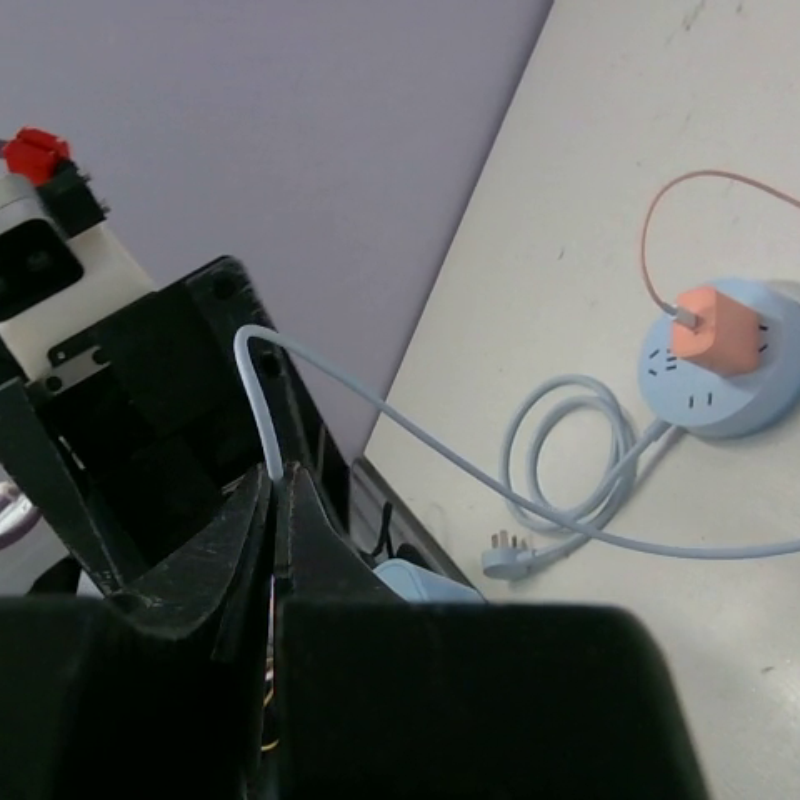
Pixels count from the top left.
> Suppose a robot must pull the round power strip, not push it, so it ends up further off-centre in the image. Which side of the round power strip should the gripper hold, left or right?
right
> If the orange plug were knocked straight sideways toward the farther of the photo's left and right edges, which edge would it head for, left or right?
left
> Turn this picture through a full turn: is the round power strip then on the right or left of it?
right
